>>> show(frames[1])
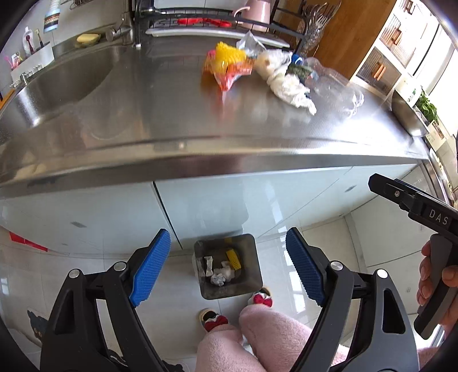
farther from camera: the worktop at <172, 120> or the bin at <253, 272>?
the bin
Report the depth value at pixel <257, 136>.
6.8 in
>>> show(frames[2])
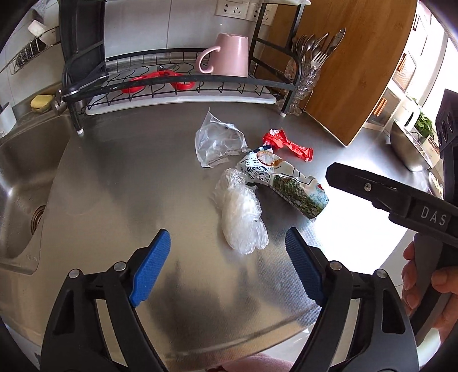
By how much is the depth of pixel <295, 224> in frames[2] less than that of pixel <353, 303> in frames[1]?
24.8 in
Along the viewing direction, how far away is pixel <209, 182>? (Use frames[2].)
8.2 in
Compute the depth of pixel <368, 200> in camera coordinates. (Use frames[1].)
33.4 in
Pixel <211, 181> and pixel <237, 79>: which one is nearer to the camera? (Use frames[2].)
pixel <211, 181>
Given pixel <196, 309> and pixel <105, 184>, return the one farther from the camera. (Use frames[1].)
pixel <196, 309>
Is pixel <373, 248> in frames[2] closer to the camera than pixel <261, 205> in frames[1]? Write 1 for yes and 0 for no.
1
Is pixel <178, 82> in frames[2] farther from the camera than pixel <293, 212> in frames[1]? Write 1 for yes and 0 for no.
0
